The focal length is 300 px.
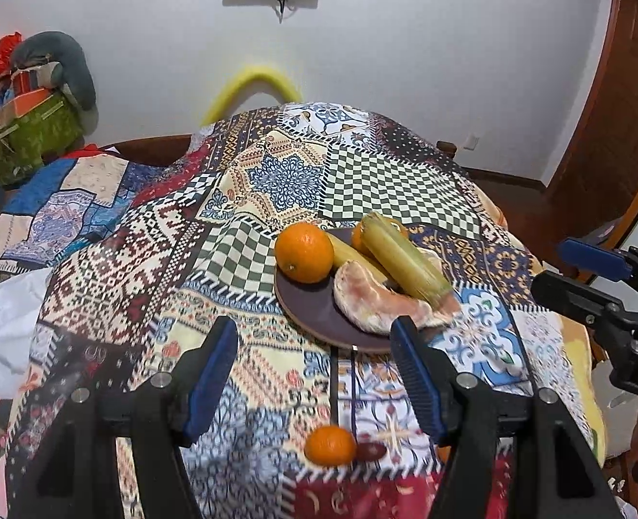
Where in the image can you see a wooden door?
(628, 103)

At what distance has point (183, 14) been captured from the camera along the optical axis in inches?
33.67

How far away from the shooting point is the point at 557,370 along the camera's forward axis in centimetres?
26.2

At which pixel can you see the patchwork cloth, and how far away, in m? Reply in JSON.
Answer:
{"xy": [266, 175], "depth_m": 0.455}

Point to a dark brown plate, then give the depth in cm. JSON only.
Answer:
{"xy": [310, 316], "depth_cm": 27.4}

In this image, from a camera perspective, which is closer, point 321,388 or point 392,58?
point 321,388

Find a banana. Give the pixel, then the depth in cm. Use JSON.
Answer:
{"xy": [353, 255], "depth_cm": 31.1}

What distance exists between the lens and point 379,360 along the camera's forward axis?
260 mm

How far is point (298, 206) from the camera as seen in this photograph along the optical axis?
42.0 centimetres

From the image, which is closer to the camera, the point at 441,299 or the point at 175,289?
the point at 441,299

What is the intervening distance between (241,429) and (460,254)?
0.336 meters

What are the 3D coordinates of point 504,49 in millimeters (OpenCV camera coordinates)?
(1020, -1125, 1073)

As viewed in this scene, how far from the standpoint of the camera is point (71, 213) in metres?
0.569

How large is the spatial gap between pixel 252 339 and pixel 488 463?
0.234 m

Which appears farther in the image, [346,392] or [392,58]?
[392,58]

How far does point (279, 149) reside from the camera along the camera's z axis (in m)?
0.484

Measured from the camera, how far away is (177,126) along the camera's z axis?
1273 millimetres

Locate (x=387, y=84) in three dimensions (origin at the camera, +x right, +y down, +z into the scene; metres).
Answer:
(0.342, -0.857, 1.261)

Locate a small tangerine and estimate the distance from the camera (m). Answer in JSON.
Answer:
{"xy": [329, 446], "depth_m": 0.176}

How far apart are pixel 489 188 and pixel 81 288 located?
207.9 centimetres

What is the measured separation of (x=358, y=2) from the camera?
931 millimetres

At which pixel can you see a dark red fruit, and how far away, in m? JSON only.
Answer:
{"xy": [371, 452], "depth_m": 0.195}

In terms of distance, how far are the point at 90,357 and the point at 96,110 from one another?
152.0 cm
